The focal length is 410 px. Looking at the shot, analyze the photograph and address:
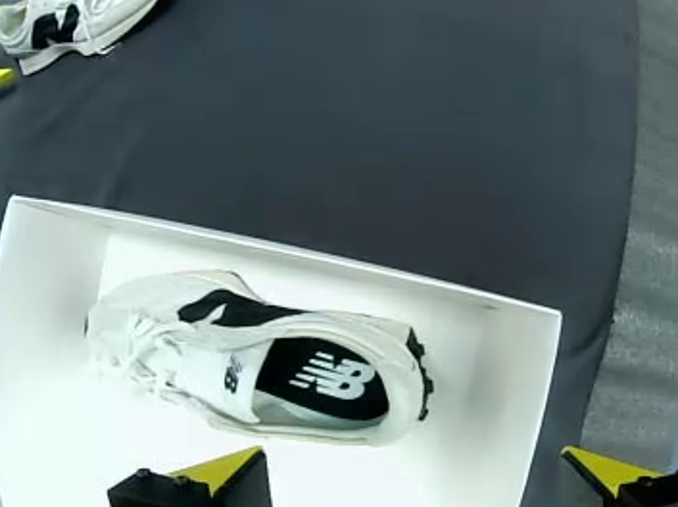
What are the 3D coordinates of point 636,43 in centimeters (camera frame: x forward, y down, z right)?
(32.9, -26.1, 32.1)

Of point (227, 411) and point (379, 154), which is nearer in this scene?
point (227, 411)

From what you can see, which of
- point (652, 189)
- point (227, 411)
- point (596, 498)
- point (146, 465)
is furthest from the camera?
point (146, 465)

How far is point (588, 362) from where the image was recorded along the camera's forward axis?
0.979 feet

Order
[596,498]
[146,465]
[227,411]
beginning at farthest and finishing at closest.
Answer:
1. [146,465]
2. [227,411]
3. [596,498]

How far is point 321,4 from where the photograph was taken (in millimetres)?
371

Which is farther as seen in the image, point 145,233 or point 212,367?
point 145,233

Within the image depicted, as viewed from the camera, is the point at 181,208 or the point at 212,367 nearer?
the point at 212,367

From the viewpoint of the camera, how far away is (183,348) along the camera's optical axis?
25.4cm

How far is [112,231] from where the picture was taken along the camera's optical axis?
36.3 centimetres

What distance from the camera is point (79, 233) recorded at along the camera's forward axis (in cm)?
32.2

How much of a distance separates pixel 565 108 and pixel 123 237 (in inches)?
17.42

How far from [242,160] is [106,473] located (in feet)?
1.151

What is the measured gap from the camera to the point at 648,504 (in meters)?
0.049

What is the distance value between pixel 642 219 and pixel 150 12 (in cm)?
60.0

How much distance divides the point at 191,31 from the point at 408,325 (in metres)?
0.390

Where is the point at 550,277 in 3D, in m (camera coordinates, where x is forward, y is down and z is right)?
(0.311, 0.018, 0.178)

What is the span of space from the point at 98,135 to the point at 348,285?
0.331m

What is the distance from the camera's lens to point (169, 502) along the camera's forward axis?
0.063m

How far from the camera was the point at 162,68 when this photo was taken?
386 mm

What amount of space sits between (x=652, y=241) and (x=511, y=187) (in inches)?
6.09

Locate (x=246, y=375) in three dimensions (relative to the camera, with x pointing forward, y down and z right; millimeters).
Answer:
(227, 69, -56)

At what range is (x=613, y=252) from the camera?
1.006 feet
